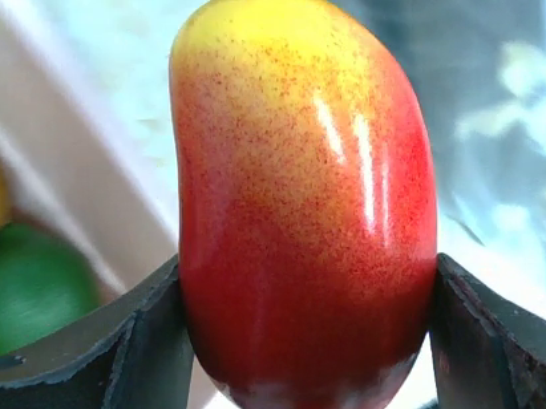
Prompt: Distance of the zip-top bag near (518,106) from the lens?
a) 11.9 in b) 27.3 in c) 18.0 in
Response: c)

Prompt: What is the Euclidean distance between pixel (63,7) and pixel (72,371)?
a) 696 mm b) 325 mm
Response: b)

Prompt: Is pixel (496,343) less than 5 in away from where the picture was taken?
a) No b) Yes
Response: b)

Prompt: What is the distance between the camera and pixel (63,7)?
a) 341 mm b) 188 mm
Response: a)

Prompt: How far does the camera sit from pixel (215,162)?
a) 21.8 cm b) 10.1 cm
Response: b)

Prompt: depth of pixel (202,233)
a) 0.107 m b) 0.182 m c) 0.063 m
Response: a)

